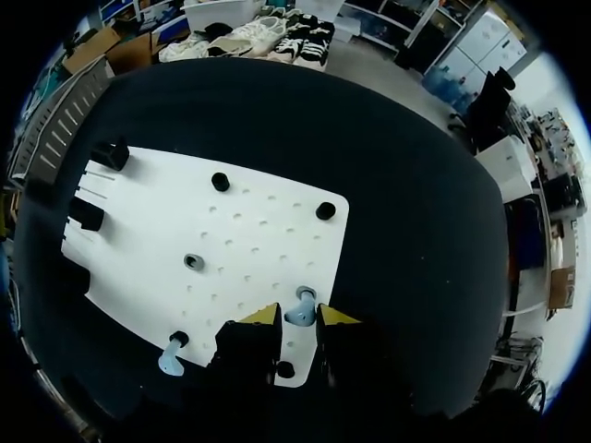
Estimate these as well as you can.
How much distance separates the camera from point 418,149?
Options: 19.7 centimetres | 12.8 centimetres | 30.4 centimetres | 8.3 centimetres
19.7 centimetres
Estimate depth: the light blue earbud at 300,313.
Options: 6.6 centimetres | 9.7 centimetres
9.7 centimetres
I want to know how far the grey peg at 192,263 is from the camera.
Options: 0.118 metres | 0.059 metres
0.118 metres
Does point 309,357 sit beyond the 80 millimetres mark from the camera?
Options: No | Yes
Yes
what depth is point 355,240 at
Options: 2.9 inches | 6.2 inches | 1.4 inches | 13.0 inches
6.2 inches
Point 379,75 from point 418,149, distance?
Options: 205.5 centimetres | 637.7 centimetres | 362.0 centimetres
205.5 centimetres
